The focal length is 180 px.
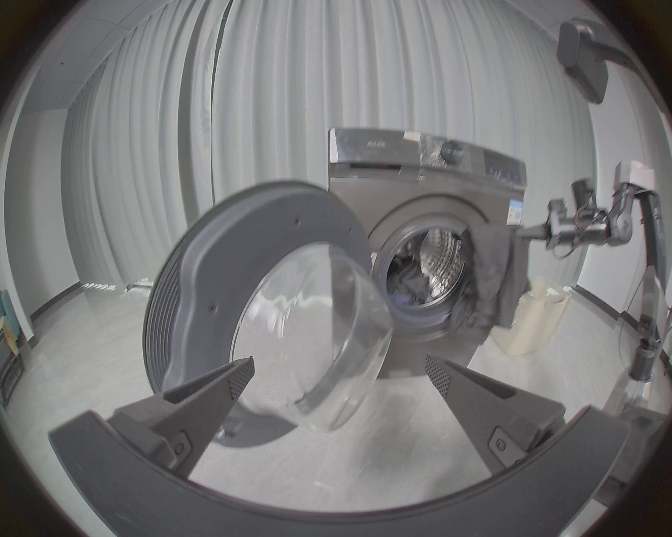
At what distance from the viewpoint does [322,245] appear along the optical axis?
0.858ft

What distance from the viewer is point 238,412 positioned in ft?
0.581

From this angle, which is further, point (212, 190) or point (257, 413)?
point (212, 190)

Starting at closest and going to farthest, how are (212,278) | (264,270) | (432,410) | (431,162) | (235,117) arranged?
(212,278) < (264,270) < (431,162) < (432,410) < (235,117)

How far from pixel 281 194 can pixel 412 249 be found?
2.209 feet

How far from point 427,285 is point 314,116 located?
97.0 centimetres

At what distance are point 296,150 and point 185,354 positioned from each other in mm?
1010

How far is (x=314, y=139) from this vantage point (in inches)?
32.56

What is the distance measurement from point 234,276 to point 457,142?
1.798 feet

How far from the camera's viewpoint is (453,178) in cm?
37.7

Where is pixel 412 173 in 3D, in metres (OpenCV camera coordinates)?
(0.183, -0.224, 0.383)

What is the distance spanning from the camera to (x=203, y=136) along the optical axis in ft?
2.509

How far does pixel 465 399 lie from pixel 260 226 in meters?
0.198

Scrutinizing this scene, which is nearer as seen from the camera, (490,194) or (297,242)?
(297,242)

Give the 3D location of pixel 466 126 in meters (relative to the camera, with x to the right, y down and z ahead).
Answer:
(0.742, -0.802, 0.724)

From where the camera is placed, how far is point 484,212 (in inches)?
15.92

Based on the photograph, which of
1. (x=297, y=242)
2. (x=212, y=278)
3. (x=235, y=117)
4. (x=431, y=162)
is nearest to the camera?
(x=212, y=278)

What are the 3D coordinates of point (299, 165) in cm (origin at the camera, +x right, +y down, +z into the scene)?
(-19.4, -54.3, 88.5)

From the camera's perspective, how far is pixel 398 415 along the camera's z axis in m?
0.513

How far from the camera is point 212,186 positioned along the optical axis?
89.5 centimetres

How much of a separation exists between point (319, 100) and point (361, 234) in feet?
2.932

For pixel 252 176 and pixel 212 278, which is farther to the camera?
pixel 252 176

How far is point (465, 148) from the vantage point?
0.349 m
